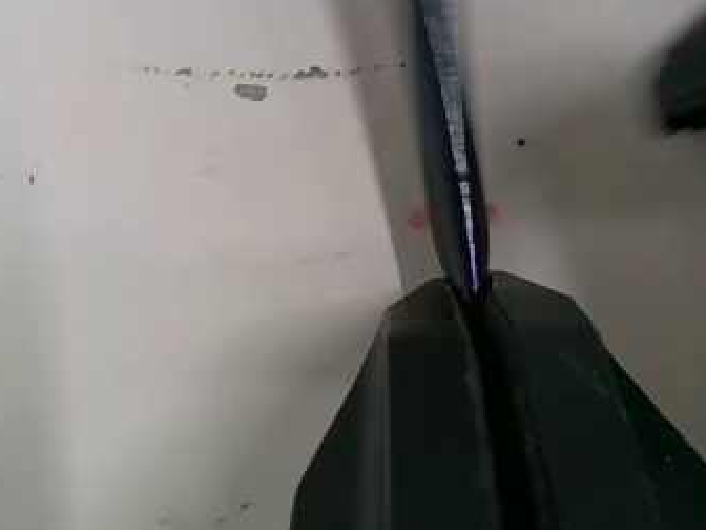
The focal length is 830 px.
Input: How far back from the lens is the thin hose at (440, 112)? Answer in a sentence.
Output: It's roughly 9.8 centimeters from the lens.
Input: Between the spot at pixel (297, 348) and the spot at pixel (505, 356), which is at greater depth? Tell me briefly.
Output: The spot at pixel (297, 348).
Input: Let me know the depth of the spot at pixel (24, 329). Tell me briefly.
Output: Close to 10.4 centimeters.
